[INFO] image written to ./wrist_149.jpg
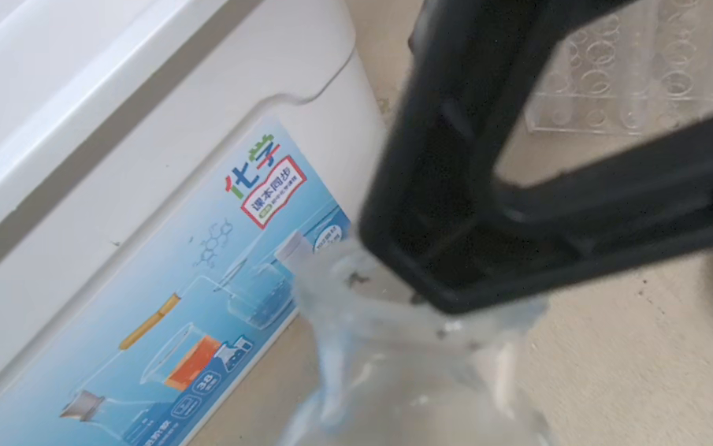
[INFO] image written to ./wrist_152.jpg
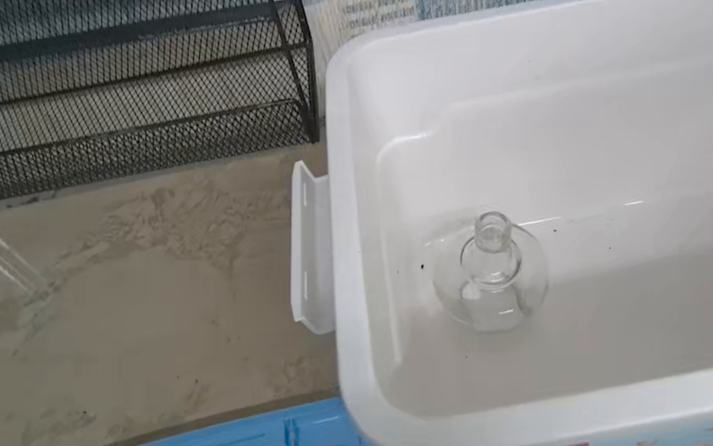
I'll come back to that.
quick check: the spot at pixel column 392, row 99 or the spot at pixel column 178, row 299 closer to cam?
The spot at pixel column 392, row 99.
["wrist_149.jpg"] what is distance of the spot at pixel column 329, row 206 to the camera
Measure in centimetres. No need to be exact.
26 centimetres.
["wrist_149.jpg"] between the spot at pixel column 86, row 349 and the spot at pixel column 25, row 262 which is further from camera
The spot at pixel column 86, row 349.
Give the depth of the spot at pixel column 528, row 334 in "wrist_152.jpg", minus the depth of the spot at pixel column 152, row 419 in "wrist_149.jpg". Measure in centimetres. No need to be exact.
11 centimetres.
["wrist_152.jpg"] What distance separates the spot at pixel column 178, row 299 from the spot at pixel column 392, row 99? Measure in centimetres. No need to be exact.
24 centimetres.
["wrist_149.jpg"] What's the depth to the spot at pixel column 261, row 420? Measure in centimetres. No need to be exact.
28 centimetres.
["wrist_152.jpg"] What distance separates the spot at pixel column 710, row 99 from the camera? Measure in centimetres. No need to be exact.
34 centimetres.
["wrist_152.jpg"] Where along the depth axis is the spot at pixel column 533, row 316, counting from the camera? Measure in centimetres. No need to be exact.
37 centimetres.
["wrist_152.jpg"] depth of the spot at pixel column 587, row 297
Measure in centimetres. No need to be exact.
37 centimetres.
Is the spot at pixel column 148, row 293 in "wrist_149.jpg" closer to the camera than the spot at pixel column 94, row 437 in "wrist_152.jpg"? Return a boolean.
True
